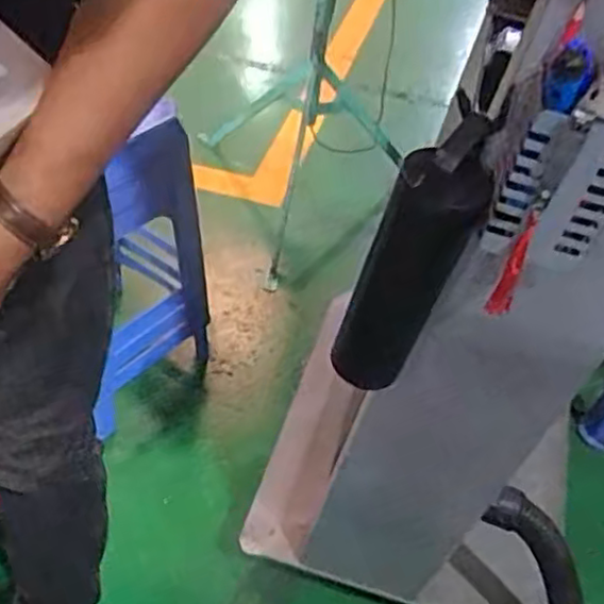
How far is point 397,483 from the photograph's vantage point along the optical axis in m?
0.843

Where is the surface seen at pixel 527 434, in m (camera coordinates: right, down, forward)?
(0.224, 0.133, 0.731)

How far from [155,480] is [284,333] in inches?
20.57

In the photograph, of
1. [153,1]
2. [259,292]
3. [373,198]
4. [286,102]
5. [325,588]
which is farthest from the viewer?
[286,102]

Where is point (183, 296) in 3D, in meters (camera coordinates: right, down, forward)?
(-0.227, -0.009, 1.396)

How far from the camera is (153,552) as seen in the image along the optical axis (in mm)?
1237

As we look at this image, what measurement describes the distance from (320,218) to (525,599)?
1.340 m

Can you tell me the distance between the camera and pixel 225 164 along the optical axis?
2.322m

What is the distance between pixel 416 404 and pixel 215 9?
0.460m

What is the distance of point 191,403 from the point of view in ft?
4.877

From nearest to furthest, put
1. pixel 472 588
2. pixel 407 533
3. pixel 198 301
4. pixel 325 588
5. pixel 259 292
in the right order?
1. pixel 407 533
2. pixel 472 588
3. pixel 325 588
4. pixel 198 301
5. pixel 259 292

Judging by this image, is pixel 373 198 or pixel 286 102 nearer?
pixel 373 198

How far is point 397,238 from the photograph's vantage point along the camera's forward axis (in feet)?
2.052

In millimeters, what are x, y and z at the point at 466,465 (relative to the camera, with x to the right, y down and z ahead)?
(179, 179, 798)

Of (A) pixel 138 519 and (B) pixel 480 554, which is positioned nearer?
(B) pixel 480 554

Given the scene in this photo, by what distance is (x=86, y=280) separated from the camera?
2.142 ft

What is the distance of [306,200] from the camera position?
2182 millimetres

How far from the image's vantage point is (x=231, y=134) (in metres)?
2.334

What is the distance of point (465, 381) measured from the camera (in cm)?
73.0

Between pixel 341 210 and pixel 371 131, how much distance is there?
0.870 ft

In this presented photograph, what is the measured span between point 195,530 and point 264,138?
1.432m

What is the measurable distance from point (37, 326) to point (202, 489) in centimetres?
75.4

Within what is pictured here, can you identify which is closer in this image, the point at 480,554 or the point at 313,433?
the point at 480,554
